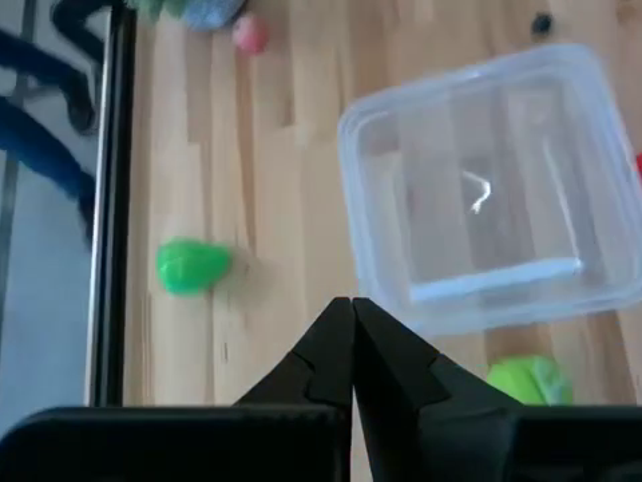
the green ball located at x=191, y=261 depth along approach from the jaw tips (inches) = 10
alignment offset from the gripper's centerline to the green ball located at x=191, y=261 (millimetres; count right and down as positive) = (-119, 83)
